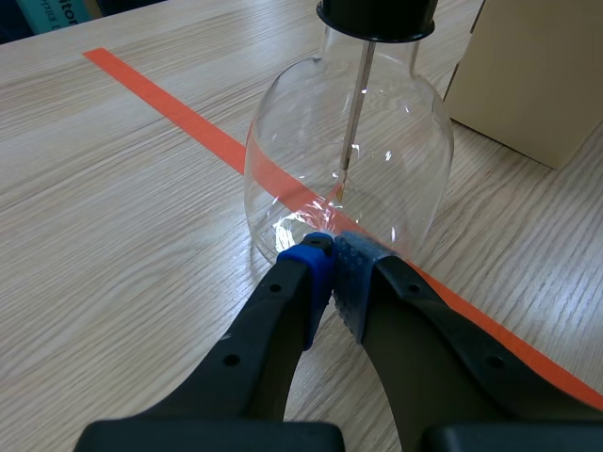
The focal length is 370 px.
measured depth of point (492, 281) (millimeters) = 198
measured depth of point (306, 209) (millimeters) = 146
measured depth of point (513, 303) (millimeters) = 190
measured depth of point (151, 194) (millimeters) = 224
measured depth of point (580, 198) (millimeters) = 243
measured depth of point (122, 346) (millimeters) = 165
